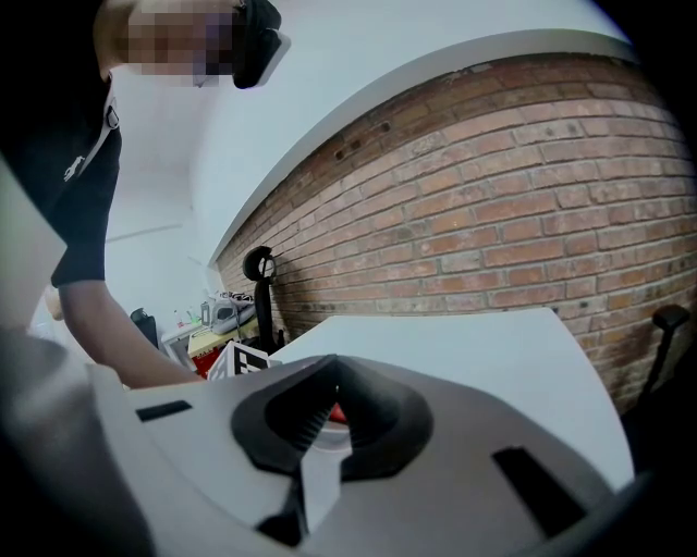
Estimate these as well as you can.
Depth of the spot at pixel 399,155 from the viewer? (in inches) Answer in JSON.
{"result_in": 16.2}
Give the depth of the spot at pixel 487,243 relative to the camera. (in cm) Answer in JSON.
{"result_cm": 34.7}
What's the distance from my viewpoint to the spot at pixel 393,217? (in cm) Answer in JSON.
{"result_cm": 47.9}
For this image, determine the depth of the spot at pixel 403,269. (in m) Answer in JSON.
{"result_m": 0.504}
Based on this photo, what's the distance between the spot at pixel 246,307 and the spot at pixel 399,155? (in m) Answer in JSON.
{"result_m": 1.219}
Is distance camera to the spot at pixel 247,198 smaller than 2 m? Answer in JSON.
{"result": true}
